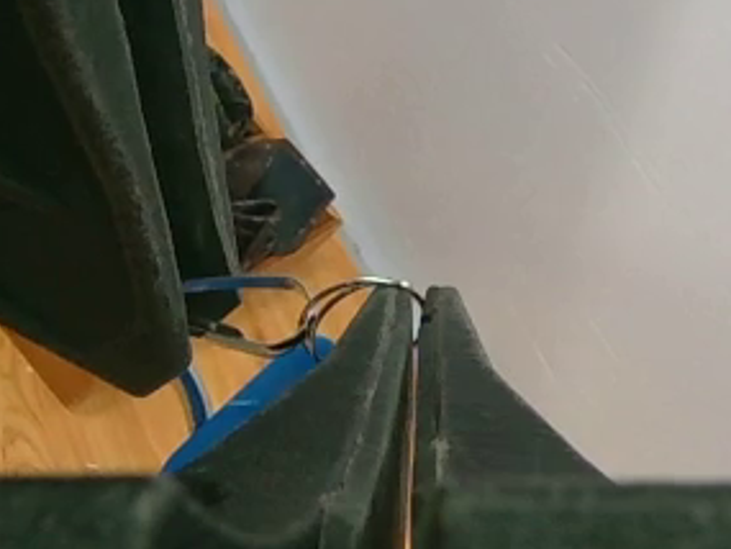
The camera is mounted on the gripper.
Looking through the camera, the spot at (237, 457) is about 0.086 meters away.
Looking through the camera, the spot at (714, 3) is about 0.653 meters away.
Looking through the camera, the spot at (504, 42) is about 0.756 meters away.
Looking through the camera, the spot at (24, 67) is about 0.113 meters away.
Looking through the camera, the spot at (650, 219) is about 0.696 meters away.
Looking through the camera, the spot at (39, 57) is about 0.104 meters away.
